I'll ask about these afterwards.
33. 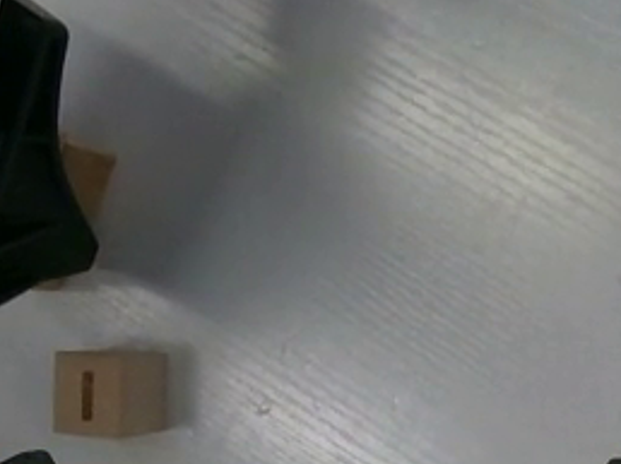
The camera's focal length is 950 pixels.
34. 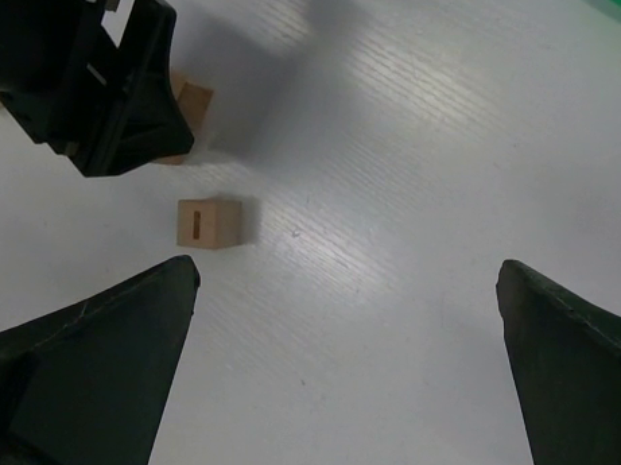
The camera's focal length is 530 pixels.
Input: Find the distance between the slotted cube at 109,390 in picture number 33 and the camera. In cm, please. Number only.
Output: 33.8
